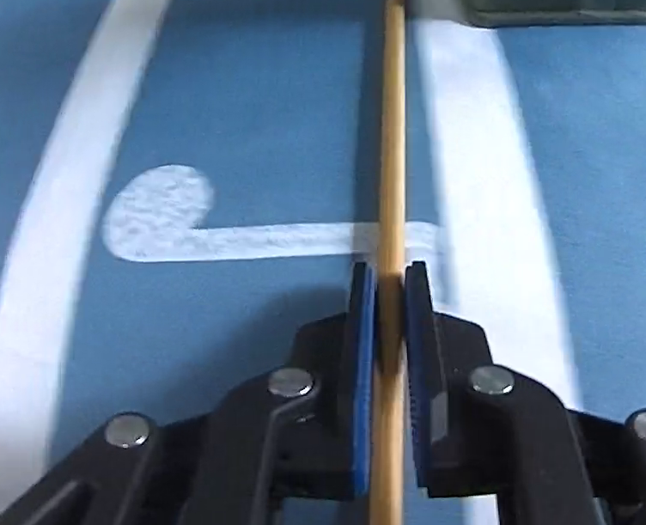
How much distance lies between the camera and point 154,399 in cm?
12.8

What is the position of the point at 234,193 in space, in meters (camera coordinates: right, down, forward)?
(-0.026, -0.020, 0.154)

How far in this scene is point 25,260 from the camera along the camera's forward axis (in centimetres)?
14.8

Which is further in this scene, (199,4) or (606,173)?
(199,4)

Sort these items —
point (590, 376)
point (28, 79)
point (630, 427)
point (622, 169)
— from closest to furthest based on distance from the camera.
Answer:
point (630, 427)
point (590, 376)
point (622, 169)
point (28, 79)

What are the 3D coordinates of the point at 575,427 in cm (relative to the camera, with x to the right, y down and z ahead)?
(3.7, 2.7, 7.3)

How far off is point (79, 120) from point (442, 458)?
16.5 cm

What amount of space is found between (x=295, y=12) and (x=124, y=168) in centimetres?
9.1

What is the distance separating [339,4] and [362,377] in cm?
15.8

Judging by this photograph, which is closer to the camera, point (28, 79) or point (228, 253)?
point (228, 253)

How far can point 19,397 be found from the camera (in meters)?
0.13

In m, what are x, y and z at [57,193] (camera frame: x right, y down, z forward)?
(-0.089, -0.018, 0.159)

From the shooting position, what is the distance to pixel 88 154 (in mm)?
165

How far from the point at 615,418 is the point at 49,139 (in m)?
0.20

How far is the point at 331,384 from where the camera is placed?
3.39 inches

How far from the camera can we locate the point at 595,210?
0.14m

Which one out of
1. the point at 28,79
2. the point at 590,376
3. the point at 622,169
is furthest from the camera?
the point at 28,79

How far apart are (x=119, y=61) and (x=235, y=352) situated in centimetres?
12.5

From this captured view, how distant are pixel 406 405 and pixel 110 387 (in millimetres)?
76

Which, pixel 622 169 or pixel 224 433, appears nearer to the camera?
pixel 224 433

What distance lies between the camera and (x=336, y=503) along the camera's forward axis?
0.11 m

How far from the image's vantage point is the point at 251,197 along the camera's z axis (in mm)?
153

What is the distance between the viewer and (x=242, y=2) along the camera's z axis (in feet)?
0.64
